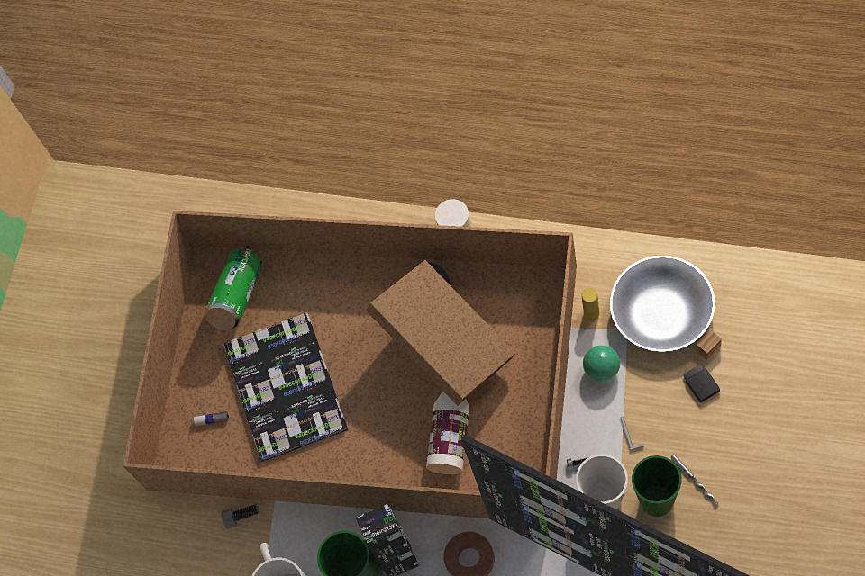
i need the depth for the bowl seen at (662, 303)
8.2 ft
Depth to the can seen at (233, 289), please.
8.2 ft
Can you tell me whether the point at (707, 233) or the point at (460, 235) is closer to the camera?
The point at (460, 235)
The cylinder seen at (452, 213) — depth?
8.4 ft
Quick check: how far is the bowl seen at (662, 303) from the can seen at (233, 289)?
2.1 ft
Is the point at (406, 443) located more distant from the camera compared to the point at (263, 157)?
No
